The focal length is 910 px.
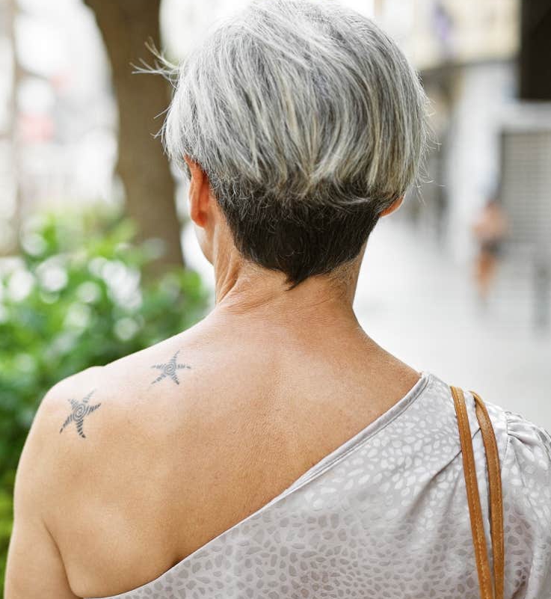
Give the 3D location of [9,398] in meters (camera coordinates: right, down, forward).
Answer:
(-0.85, 0.31, 2.90)

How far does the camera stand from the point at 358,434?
1.26 m

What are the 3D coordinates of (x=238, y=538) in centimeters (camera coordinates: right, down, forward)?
(-5, 33, 125)

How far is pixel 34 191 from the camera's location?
31.4 m

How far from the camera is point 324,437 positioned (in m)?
1.26

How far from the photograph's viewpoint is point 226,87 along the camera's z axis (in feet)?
3.95

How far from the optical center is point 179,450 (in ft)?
4.08

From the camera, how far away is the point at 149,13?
3829 millimetres

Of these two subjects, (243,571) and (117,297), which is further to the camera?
(117,297)

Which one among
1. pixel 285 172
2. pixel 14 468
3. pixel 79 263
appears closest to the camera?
pixel 285 172

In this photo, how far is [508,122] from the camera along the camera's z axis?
20812 millimetres

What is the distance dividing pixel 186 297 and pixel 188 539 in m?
2.69

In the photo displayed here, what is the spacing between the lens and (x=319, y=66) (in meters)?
1.18

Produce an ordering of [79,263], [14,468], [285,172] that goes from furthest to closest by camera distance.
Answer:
[79,263], [14,468], [285,172]

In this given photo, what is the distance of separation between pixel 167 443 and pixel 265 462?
0.14m

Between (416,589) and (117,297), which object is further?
(117,297)

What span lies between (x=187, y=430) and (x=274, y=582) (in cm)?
25

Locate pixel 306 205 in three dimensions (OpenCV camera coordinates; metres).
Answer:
(0.04, -0.13, 1.23)

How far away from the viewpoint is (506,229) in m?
20.7

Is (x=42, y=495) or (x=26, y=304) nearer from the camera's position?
(x=42, y=495)

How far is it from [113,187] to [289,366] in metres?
5.24

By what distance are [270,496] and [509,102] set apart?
20407 mm

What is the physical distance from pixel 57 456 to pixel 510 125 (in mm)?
20823
